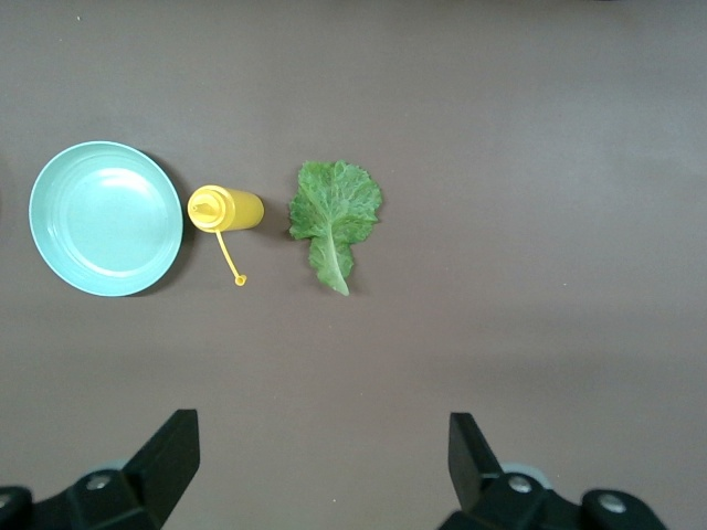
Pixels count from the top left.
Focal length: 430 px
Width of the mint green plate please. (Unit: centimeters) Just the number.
19.8

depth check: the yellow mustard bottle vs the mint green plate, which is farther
mint green plate

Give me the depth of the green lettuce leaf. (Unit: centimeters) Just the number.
54.4

